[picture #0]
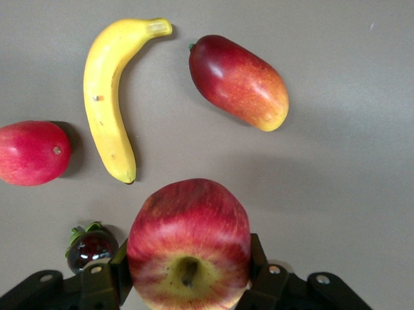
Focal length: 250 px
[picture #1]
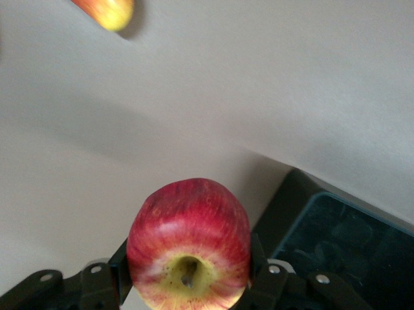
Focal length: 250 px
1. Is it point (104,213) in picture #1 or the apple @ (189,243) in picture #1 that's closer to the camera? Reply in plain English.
The apple @ (189,243) in picture #1 is closer.
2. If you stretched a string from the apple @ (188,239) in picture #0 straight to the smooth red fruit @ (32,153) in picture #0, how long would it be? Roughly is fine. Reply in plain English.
23 cm
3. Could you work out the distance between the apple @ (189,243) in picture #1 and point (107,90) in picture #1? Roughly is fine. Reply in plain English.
It comes to 27 cm.
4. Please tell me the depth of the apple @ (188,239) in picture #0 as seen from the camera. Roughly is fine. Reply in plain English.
I'd estimate 12 cm.
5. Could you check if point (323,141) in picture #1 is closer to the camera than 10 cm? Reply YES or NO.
NO
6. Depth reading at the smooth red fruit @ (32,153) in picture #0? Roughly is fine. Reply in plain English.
Approximately 26 cm.
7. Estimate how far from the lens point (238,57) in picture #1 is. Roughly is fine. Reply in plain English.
It's 31 cm away.
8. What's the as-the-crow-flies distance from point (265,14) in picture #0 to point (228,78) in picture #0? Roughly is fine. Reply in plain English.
They're about 10 cm apart.
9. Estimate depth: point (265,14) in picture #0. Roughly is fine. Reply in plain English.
Around 27 cm.
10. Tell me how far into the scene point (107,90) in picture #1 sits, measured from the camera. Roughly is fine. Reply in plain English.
Depth: 33 cm.
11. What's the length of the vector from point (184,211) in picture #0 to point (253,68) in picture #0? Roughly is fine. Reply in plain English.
That's roughly 17 cm.
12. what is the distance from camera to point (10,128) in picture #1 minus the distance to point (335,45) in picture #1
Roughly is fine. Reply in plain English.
Roughly 5 cm farther from the camera.
